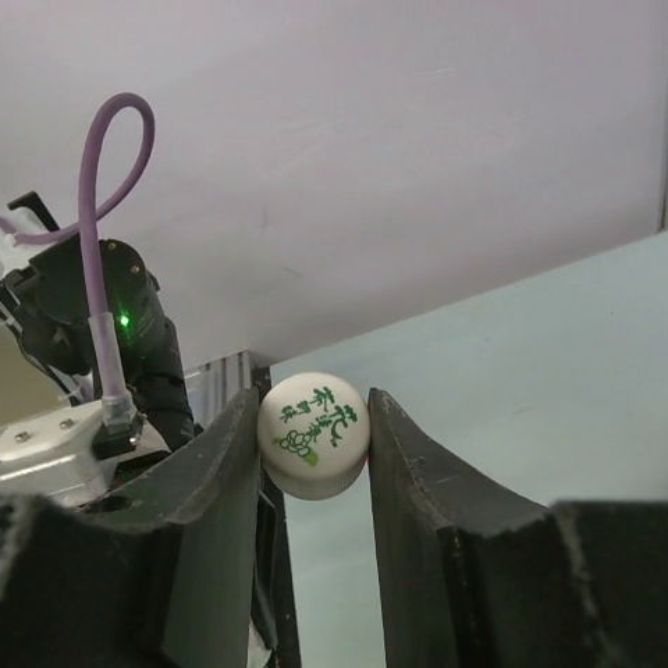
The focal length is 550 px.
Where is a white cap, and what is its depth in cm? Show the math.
Location: (312, 414)
Opposite edges: (313, 373), (313, 498)
Size in pixels = 498 - 373 = 125 px
Real size ≈ 3.1 cm
Distance = focal length · real size / size in pixels = 550 · 3.1 / 125 = 13.6 cm
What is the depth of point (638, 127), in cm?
79.0
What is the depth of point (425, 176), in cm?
79.5
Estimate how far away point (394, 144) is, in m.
0.762
